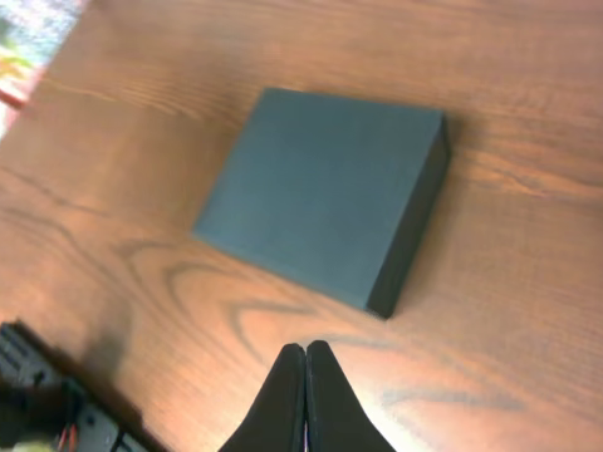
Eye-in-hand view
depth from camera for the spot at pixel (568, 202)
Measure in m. It's roughly 0.360 m from the lens.
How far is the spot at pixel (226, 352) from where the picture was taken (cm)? It's roughly 45.1 cm from the lens.
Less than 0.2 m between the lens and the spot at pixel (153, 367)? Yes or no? no
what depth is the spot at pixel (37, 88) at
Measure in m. The camera is 0.849 m from the spot at pixel (37, 88).
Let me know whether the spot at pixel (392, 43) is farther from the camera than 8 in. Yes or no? yes
